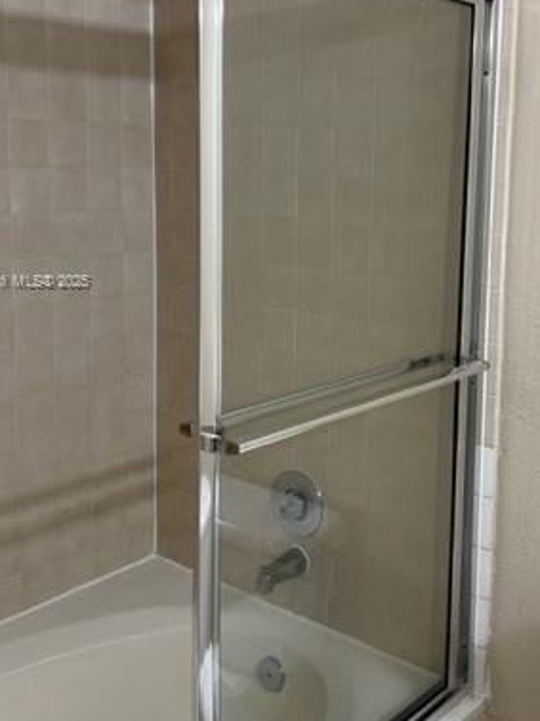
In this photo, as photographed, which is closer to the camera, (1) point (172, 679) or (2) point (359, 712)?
(2) point (359, 712)

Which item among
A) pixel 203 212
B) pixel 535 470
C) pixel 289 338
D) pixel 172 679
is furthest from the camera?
pixel 172 679

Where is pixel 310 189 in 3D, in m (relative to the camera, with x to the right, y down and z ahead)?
(0.07, -0.29, 1.43)

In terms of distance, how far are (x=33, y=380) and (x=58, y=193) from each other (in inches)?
18.0

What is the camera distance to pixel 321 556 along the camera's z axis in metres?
1.69

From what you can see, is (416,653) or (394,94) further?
(416,653)

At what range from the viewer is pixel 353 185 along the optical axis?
152 centimetres

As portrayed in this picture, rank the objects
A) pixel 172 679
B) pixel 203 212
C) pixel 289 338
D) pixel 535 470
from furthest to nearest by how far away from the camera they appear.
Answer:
pixel 172 679, pixel 535 470, pixel 289 338, pixel 203 212

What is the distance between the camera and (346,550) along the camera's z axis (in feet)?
5.68

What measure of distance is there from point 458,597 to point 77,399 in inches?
41.3

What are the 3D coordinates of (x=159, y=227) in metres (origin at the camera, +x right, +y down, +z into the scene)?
(-0.30, -0.36, 2.32)

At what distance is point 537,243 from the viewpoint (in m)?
1.60

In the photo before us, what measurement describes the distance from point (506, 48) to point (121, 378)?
1.30 m

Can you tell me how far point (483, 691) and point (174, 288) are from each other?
4.01ft

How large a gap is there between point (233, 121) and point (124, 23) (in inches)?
45.2

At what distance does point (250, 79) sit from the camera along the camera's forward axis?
1243 mm

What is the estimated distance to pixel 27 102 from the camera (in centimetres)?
200

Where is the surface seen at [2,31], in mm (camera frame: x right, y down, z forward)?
(-606, -748, 1938)

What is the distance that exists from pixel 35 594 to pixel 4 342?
648 mm

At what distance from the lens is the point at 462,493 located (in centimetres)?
179

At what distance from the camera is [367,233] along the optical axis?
1.57m

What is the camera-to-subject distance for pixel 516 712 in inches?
71.1
